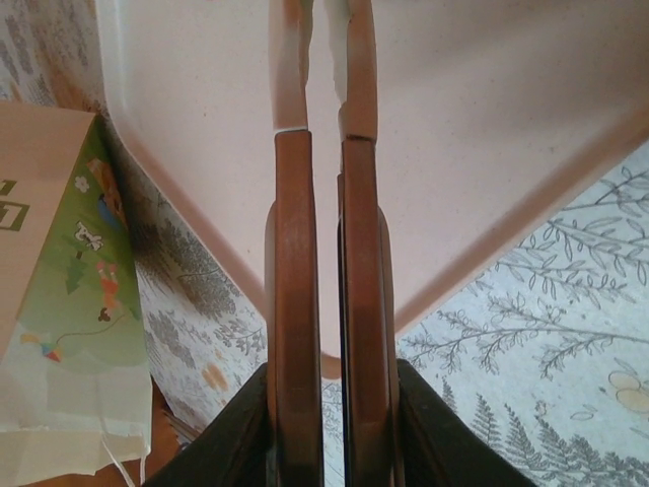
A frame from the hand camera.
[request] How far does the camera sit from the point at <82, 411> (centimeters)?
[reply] Roughly 30.4 centimeters.
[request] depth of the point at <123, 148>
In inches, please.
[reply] Roughly 14.0 inches.
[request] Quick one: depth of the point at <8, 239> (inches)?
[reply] Roughly 10.7 inches.
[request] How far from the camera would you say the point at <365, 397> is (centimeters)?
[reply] Roughly 7.1 centimeters.
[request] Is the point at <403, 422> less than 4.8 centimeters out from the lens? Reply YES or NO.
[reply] NO.
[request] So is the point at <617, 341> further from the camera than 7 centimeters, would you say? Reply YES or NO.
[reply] YES.
